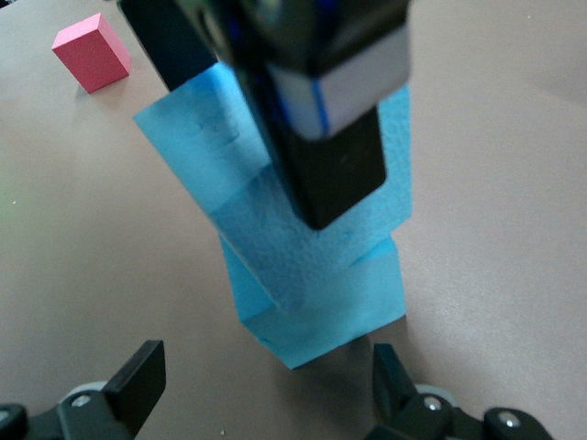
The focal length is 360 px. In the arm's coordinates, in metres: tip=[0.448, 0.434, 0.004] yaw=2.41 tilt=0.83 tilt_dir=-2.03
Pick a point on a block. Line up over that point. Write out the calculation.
Block: at (88, 46)
Spot straight below the gripper: (272, 350)
Offset right in the picture ≈ -0.229 m
Offset up in the picture ≈ 0.371 m
Picture right, in the arm's axes = (cos(yaw), sin(yaw)) = (cos(2.41), sin(2.41)) = (-0.744, 0.668)
Picture up, in the arm's axes = (-sin(yaw), cos(yaw)) = (-0.668, -0.744)
Move = offset right · picture right + offset up · picture up = -0.229 · (-0.744, 0.668) + 0.371 · (-0.668, -0.744) = (-0.077, -0.429) m
New position = tip + move = (0.448, 0.434) + (-0.077, -0.429) = (0.371, 0.005) m
Length of the move = √((-0.077)² + (-0.429)²) = 0.436 m
Lined up to begin with (within 0.02 m)? 0.436 ≥ 0.02, so no
